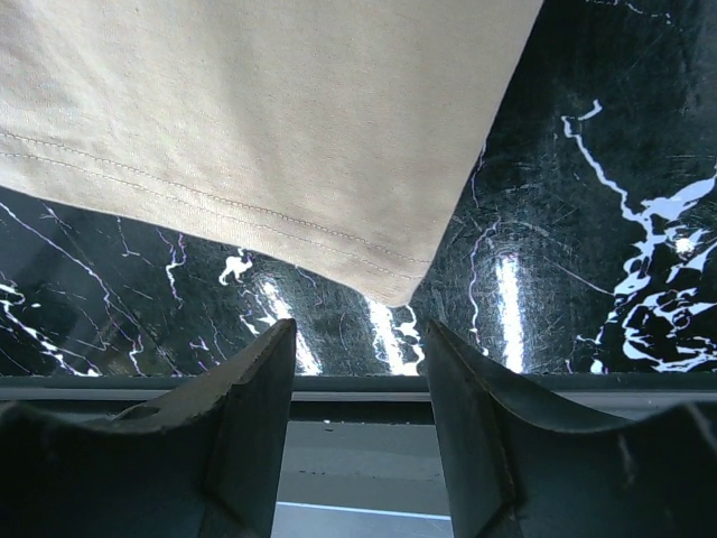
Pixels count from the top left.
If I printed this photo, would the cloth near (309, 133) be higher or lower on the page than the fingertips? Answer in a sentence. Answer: In the photo, the cloth near (309, 133) appears higher than the fingertips.
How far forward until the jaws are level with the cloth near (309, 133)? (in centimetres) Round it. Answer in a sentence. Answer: In the pointing direction, the distance still to close between the jaws and the cloth near (309, 133) is 4 centimetres.
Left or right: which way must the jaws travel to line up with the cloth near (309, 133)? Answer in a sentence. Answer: To bring the tool in line with the cloth near (309, 133), nudge it left.
